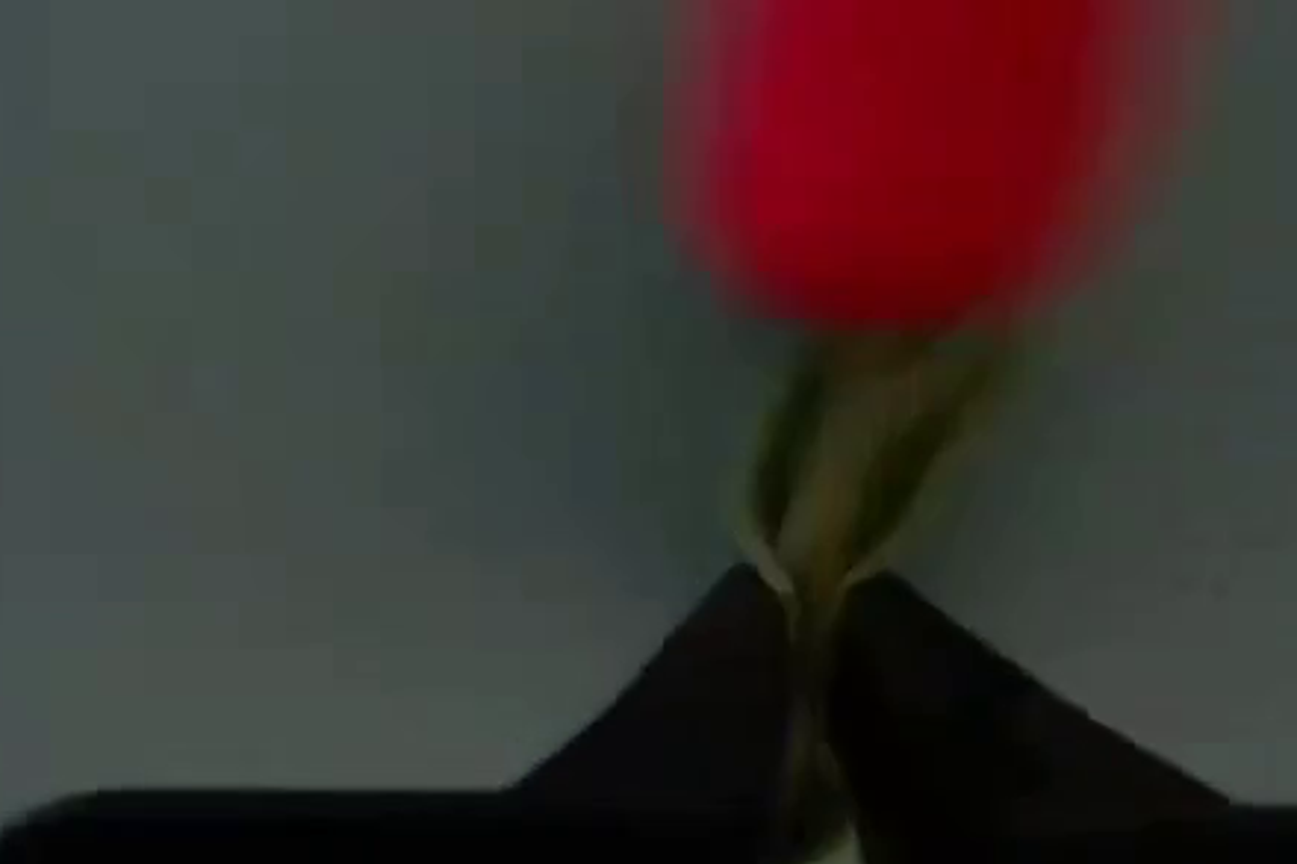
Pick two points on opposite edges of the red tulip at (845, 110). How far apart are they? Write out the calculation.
Real size ~ 4.4 cm
Opposite edges: (682, 110), (1130, 110)
Apparent size = 1130 - 682 = 448 px
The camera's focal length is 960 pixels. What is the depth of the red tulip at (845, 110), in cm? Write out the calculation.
Distance = focal length * real size / apparent size = 960 * 4.4 / 448 = 9.4 cm
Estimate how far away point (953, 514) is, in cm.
11.0
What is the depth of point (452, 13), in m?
0.094
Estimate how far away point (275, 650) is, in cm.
11.8
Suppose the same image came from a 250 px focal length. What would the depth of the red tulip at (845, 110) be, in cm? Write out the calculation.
Distance = focal length * real size / apparent size = 250 * 4.4 / 448 = 2.5 cm
